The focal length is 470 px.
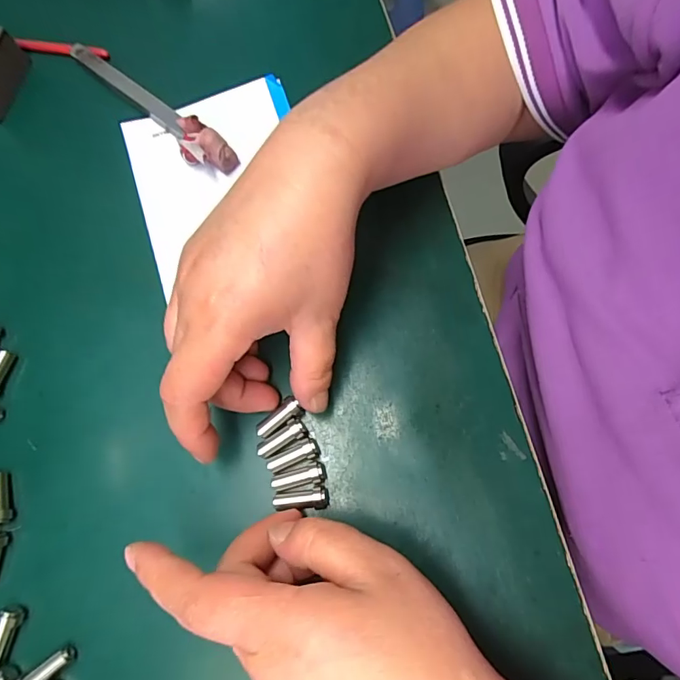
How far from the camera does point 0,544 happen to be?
0.774 ft

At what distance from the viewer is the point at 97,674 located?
221 mm

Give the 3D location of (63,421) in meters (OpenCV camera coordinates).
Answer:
(-0.149, 0.045, 0.259)

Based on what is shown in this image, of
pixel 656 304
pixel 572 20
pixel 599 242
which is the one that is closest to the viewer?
pixel 656 304

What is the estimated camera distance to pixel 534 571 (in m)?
0.219

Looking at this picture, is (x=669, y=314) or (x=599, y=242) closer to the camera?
(x=669, y=314)

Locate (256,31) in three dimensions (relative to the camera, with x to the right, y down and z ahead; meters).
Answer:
(-0.062, -0.232, 0.370)

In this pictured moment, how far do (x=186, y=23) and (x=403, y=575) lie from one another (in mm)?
419

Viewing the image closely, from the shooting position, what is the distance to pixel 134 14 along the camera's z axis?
39.0 centimetres

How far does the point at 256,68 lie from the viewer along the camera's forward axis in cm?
39.7

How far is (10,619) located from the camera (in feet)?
0.732

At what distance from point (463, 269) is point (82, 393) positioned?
0.736 feet

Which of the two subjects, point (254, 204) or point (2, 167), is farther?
point (2, 167)

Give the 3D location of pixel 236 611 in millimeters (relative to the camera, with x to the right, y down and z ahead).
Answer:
(-35, 92, 155)

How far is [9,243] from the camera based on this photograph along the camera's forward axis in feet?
0.991

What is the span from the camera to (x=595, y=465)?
20.3 centimetres

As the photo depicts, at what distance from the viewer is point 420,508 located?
9.16 inches

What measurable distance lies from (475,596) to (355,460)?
8.7 cm

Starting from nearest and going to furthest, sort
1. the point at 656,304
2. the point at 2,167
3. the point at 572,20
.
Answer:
the point at 656,304, the point at 572,20, the point at 2,167

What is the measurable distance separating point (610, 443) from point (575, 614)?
0.288ft

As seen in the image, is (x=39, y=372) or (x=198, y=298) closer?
(x=198, y=298)

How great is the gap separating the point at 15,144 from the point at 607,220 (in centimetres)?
35.7

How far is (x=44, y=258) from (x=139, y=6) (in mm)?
225
